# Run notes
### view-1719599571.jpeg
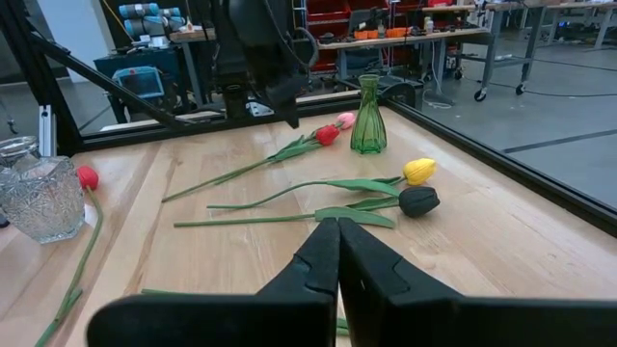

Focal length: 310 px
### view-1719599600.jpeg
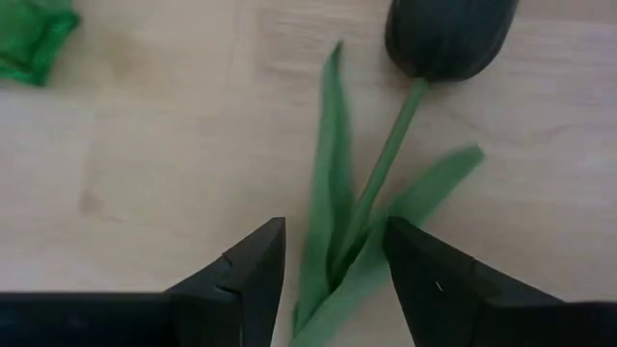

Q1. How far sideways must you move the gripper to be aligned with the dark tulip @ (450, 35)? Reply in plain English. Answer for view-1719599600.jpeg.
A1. Maybe 2.5 centimeters to the right.

